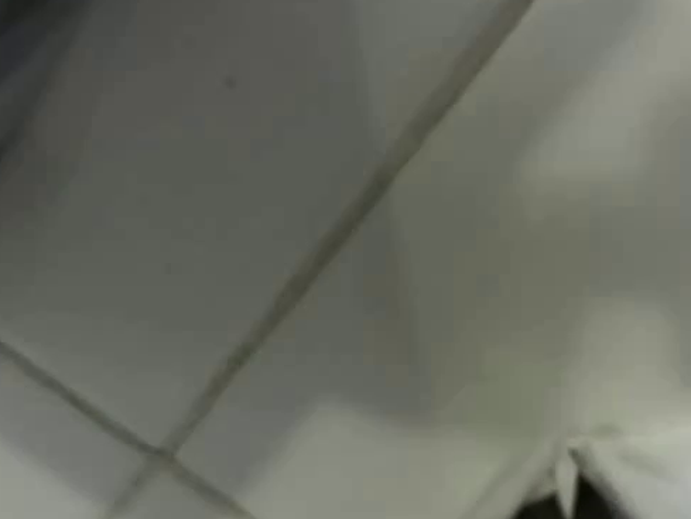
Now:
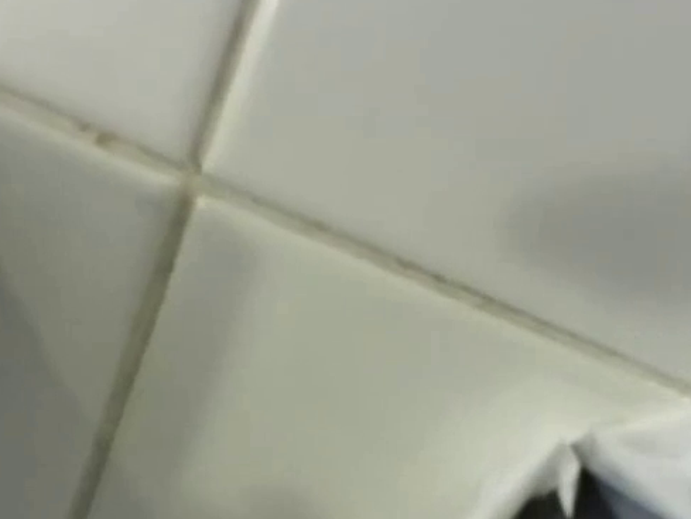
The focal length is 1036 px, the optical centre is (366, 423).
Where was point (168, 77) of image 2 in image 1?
out of view
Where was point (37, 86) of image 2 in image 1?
out of view
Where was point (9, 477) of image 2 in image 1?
[261, 190]
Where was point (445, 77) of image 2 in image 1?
out of view
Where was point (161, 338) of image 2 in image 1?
[498, 73]
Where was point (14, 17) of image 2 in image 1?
out of view
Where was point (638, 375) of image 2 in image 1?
out of view
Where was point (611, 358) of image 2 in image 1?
out of view
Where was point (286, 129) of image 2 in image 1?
out of view
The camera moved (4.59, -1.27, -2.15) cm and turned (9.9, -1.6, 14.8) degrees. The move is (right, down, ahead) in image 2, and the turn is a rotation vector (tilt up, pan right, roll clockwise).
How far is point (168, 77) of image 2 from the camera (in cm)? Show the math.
Same point in image 1: out of view, so can't triangulate
Estimated depth: about 15.5 cm
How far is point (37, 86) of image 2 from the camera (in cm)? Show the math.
Same point in image 1: out of view, so can't triangulate
Estimated depth: about 15.7 cm
